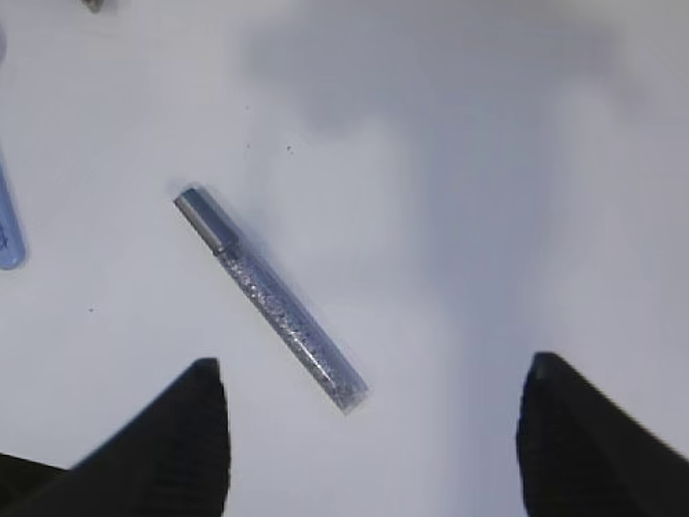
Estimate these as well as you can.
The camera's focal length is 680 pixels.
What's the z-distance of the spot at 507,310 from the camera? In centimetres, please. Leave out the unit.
32.8
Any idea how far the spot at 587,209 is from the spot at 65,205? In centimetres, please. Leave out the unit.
24.8
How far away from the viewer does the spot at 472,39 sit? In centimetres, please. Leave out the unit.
31.1
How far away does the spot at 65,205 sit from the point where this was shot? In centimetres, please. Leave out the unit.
32.8
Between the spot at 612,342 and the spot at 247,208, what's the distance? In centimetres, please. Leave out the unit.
18.9
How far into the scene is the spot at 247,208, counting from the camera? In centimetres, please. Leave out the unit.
32.5
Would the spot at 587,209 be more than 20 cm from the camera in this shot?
yes
